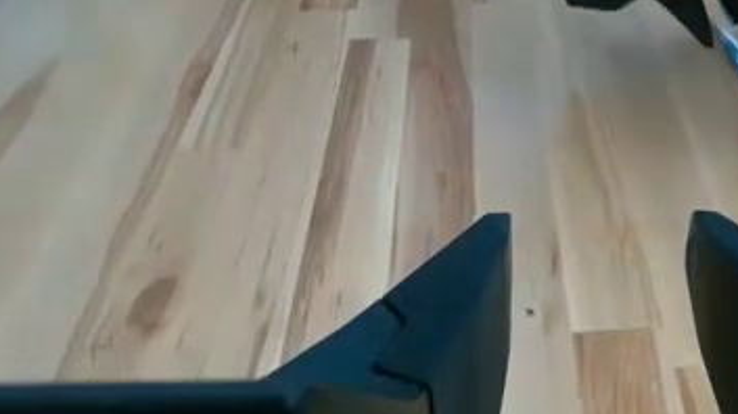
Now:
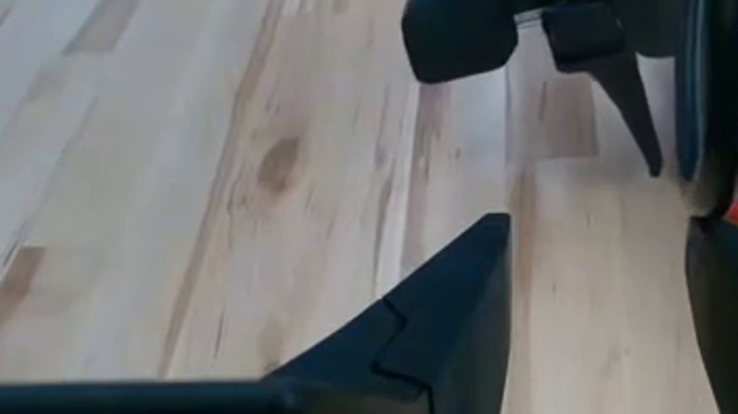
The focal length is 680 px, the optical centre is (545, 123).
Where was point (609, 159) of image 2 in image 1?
hidden
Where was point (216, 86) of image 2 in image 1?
[97, 218]
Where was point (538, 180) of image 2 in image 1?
hidden
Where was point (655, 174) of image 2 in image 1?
hidden
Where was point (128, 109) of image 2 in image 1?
out of view
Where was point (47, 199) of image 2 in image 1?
out of view
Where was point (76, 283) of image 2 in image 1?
out of view
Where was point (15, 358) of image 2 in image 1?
out of view
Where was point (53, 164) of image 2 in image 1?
out of view
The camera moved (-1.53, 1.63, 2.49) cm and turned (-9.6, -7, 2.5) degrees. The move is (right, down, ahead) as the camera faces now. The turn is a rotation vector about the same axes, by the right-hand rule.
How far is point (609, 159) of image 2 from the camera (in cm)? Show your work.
Same point in image 1: hidden, so can't triangulate
Estimated depth ≈ 30.9 cm
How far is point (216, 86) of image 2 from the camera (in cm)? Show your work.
Same point in image 1: (97, 218)
Lens distortion: small
Corrected for the turn = (97, 218) rotated by (9.6, 7, -2.5) degrees = (214, 117)
Shift in y = 117 − 86 = 31 px
Pixels from centre = 117 − 123 = -6 px
Depth = (focal length × move down − pixels from centre × move ahead) ÷ shift = (680 × 1.63 − (-6) × 2.49) ÷ 31 = (1108.4 − (-14.94)) ÷ 31 = 1123.34 ÷ 31 = 36.2 cm
